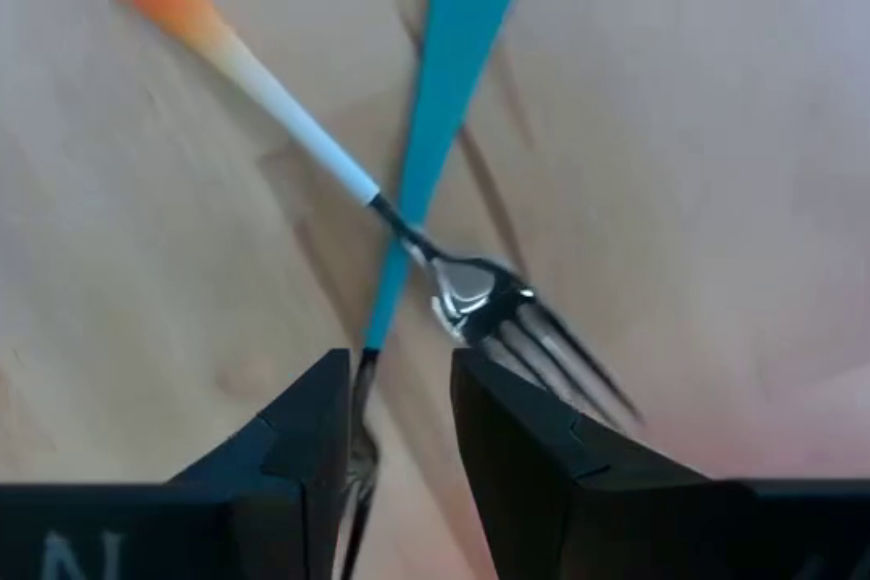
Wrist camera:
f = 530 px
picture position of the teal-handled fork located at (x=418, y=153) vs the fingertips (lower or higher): Higher.
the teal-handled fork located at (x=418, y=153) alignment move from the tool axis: Right: 2 millimeters; up: 43 millimeters.
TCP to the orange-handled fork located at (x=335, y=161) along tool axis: 31 millimeters.
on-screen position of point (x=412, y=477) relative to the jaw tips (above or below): Below.
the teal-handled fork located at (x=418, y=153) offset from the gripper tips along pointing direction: 29 millimeters.
